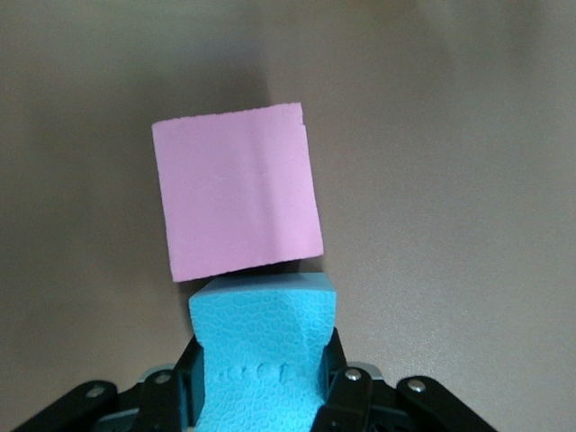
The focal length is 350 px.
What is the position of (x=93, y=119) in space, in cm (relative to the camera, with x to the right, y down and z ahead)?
(-11.8, -5.9, 20.6)

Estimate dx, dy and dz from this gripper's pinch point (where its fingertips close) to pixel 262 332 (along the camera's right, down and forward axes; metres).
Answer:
(0.000, -0.016, -0.033)

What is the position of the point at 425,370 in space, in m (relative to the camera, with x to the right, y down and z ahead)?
(0.075, 0.085, 0.193)

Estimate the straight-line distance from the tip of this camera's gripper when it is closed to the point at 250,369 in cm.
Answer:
3.3

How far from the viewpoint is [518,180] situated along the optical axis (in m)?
0.196

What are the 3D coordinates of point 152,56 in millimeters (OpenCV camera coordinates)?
(-82, -96, 206)

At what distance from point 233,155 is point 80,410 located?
96 millimetres

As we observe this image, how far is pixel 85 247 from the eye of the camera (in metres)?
0.203

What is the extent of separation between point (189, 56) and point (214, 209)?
0.118 meters

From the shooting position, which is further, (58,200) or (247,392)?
(58,200)

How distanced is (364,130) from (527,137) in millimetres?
93

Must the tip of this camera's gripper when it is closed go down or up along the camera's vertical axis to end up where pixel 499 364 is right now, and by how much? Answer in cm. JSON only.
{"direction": "down", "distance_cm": 2.2}

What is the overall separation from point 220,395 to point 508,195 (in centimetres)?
18.2

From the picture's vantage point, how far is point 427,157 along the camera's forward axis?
0.198 metres

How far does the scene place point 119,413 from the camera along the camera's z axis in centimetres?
10.4

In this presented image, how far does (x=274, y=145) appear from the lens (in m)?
0.139

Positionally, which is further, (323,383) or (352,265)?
(352,265)

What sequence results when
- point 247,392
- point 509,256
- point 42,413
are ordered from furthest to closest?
point 509,256, point 247,392, point 42,413

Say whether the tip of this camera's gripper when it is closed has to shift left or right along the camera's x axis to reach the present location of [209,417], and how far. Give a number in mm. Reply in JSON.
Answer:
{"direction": "left", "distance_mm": 19}

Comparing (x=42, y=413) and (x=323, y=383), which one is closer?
(x=42, y=413)

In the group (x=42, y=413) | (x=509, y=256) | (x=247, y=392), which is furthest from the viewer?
(x=509, y=256)

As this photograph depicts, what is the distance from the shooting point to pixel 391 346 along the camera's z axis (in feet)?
0.637

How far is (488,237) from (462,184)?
33 millimetres

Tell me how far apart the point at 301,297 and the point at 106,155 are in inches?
5.91

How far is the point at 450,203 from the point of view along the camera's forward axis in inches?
7.75

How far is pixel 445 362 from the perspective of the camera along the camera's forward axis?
0.193 meters

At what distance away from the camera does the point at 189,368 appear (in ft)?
0.402
